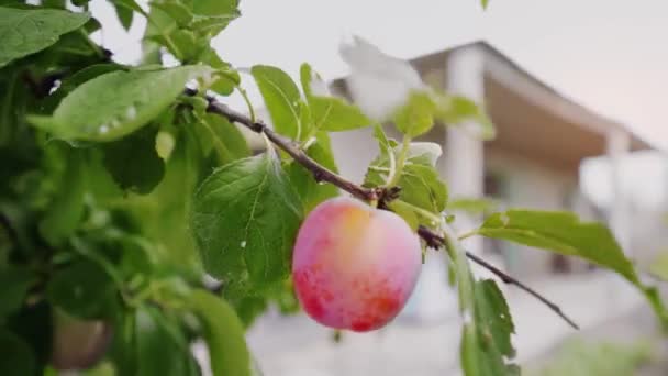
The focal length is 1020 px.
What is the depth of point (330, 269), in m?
0.357
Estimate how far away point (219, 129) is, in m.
0.391
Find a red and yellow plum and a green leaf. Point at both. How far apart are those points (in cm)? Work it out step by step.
Red and yellow plum: pixel (354, 265), depth: about 35.7 cm
Green leaf: pixel (118, 103), depth: about 34.5 cm
Gap in the image plane: about 9.8 cm
Depth gap = 35.7 - 34.5 = 1.2 cm
Distance = sqrt(gap in the image plane^2 + depth gap^2) = sqrt(9.8^2 + 1.2^2) = 9.9 cm
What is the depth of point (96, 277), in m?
0.444
